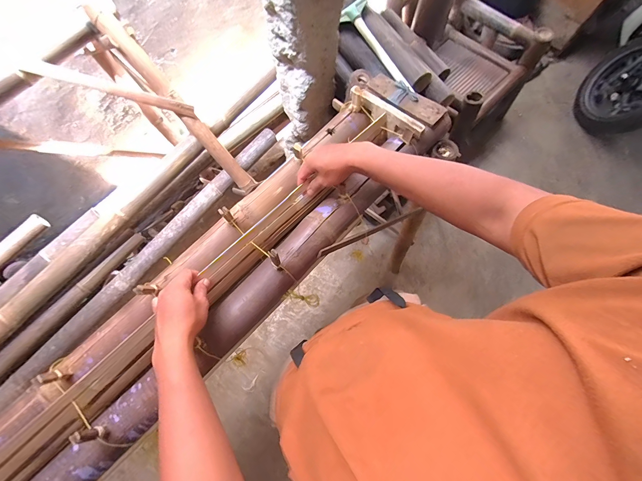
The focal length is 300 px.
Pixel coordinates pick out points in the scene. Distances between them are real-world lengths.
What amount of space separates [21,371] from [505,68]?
8.037 ft

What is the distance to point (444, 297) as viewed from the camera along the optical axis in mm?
1443

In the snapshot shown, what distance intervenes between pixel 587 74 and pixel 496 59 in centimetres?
79.3

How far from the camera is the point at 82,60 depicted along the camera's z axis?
1011 millimetres

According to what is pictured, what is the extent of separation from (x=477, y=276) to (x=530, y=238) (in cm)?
131.7

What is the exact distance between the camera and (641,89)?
1.695m

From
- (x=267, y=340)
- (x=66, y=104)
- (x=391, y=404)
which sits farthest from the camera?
(x=267, y=340)

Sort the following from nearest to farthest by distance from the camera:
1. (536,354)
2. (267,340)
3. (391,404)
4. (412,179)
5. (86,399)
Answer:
(536,354), (391,404), (412,179), (86,399), (267,340)

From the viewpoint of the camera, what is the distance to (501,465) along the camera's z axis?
0.589 ft

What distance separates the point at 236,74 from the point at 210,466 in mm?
1688

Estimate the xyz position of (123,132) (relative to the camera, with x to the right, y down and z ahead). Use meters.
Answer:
(-0.864, -0.471, 1.329)

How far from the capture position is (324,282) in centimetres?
151.1

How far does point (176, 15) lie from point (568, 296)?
58.02 inches

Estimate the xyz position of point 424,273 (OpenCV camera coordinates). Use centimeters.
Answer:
(53.3, 17.2, 156.9)

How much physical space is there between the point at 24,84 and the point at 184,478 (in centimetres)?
96.7

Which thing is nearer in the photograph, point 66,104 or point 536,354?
point 536,354

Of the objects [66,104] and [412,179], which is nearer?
[412,179]

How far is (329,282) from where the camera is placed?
4.953 feet

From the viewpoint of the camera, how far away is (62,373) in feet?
1.627

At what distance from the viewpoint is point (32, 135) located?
1.058 meters

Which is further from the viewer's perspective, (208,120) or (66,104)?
(208,120)

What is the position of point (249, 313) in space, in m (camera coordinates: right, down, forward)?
(-0.128, 0.130, 0.542)

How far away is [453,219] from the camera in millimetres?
441
